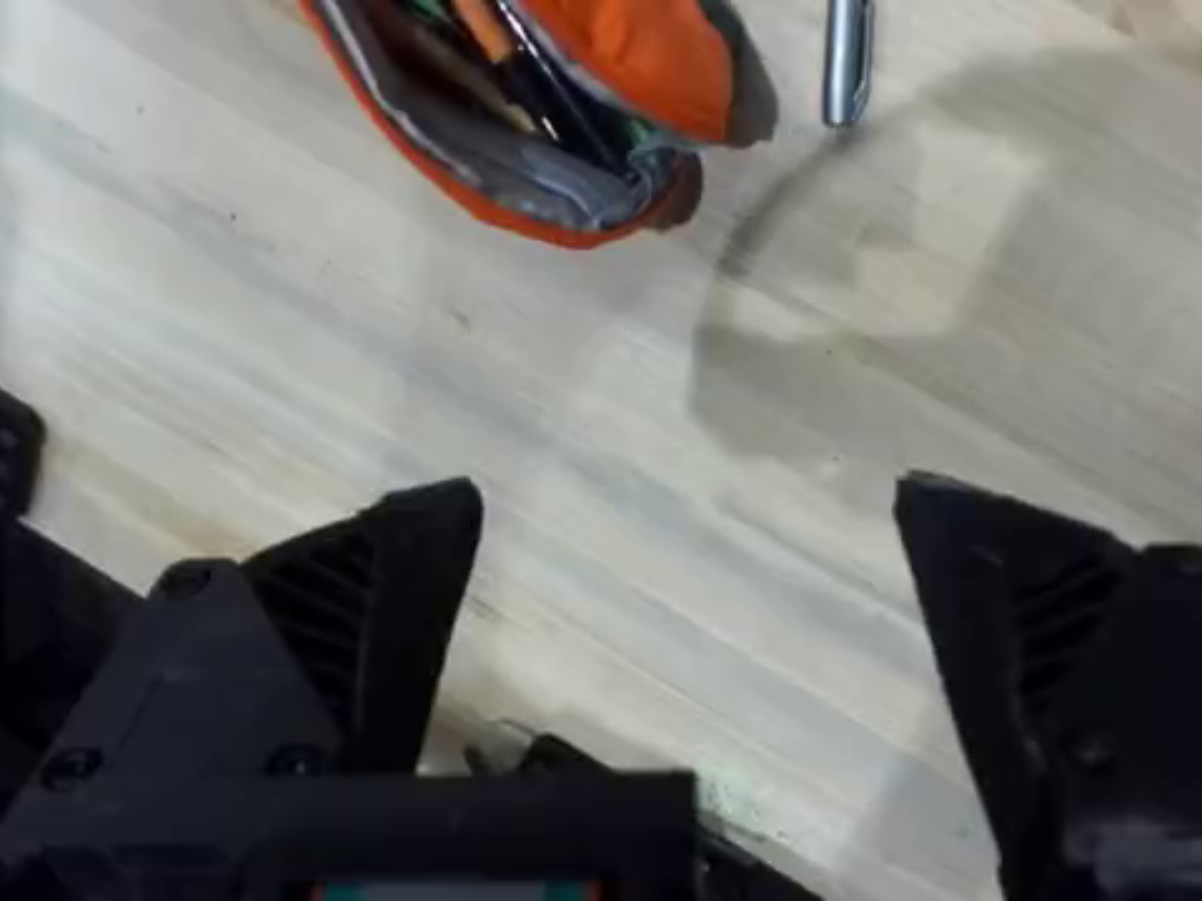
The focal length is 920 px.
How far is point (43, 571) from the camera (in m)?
1.72
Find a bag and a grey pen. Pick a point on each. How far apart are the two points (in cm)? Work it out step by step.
Bag: pixel (574, 176), depth ≈ 31.2 cm
Grey pen: pixel (847, 78), depth ≈ 31.5 cm
Offset in the image plane ≈ 10.0 cm
Depth offset = 31.5 − 31.2 = 0.3 cm
Total distance = √(offset in the image plane² + depth offset²) = √(10.0² + 0.3²) = 10.0 cm
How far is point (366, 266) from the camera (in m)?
0.40
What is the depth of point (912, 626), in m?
0.39
